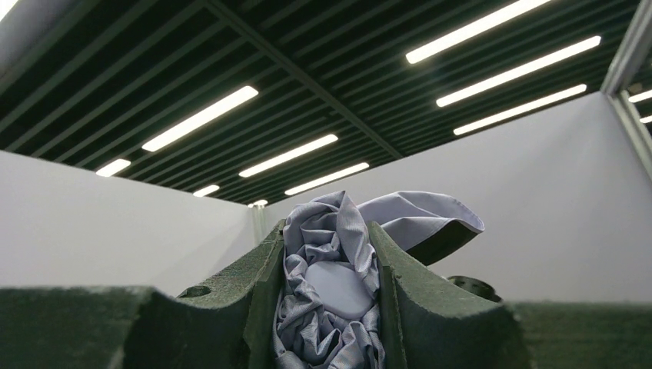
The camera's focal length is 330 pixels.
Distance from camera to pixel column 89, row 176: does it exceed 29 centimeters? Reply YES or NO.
YES
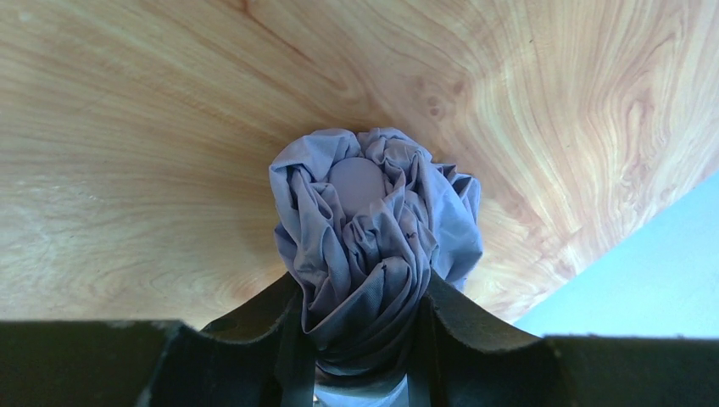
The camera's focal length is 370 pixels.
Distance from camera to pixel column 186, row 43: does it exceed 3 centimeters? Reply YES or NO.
YES
